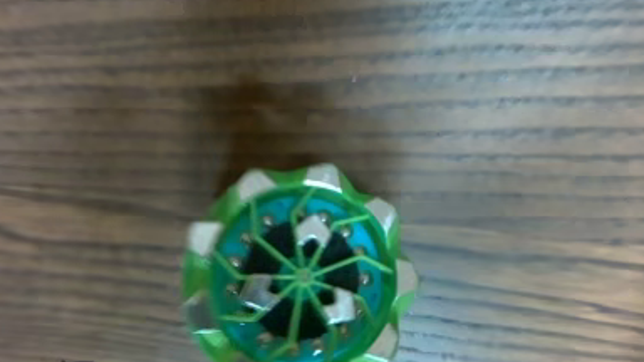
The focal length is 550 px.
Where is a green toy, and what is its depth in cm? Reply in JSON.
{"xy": [299, 277], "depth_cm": 11.6}
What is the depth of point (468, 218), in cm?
14.5
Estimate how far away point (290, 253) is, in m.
0.119
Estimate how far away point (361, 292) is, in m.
0.120
